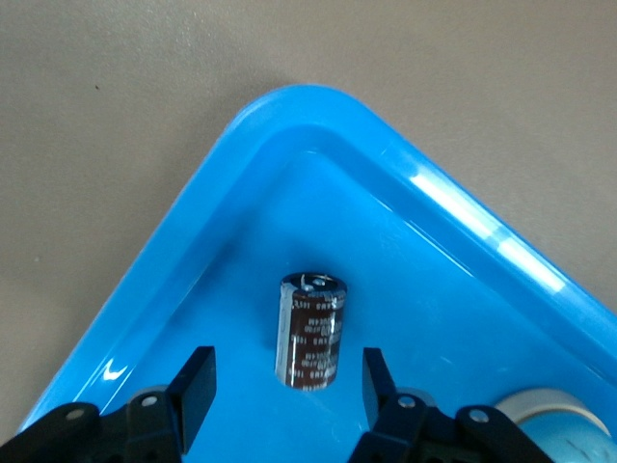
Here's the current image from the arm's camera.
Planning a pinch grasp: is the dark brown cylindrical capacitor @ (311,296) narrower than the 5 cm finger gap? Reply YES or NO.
YES.
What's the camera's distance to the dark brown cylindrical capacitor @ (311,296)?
Around 15.5 cm.
